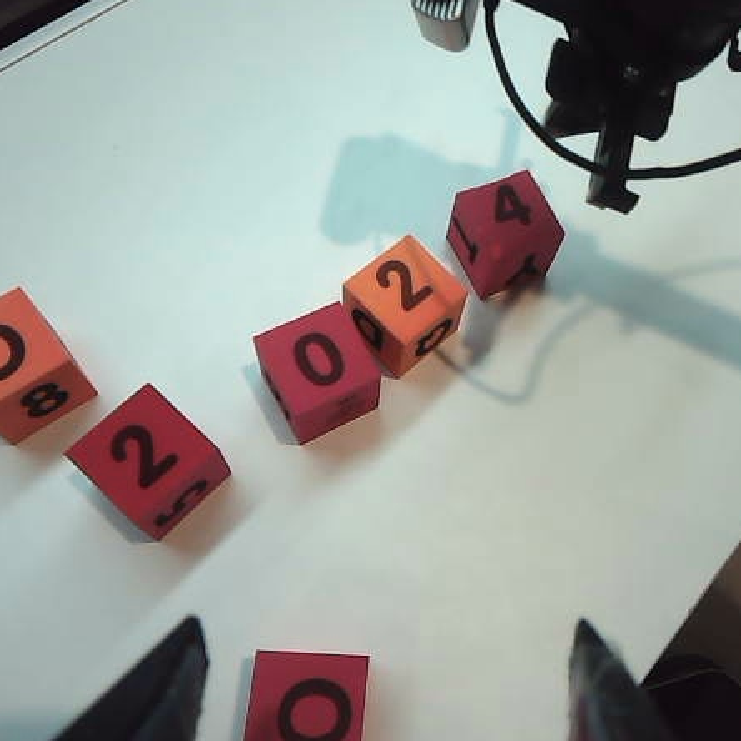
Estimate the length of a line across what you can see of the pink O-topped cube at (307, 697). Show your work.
Real span ≈ 5.1 cm
Opposite edges: (249, 695), (365, 700)
Span in the image = sqrt((365 - 249)^2 + (700 - 695)^2) = 116 px
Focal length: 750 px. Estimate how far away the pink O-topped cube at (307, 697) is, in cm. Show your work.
Depth = focal length * real span / span in the image = 750 * 5.1 / 116 = 33.0 cm
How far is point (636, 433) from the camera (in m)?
0.462
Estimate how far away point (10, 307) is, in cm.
38.6
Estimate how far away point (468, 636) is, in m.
0.401
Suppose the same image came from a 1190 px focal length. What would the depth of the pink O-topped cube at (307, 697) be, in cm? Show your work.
Depth = focal length * real span / span in the image = 1190 * 5.1 / 116 = 52.3 cm
